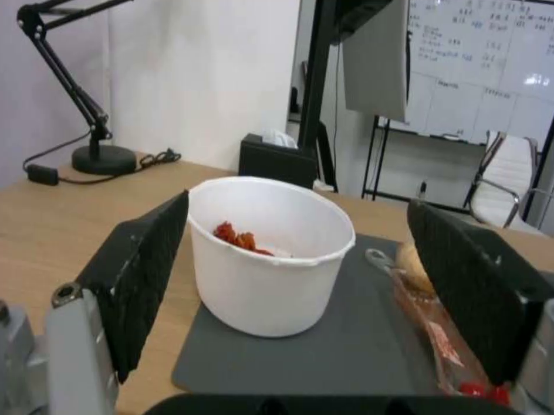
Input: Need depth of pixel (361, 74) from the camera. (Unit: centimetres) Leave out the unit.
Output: 186.4
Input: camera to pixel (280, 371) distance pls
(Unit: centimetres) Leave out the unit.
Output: 29.9
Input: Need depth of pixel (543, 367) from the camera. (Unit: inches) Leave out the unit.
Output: 2.7
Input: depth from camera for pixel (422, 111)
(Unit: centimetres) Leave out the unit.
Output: 266.5
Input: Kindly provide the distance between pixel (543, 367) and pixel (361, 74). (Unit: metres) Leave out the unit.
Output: 1.982
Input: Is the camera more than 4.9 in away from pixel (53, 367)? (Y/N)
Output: N
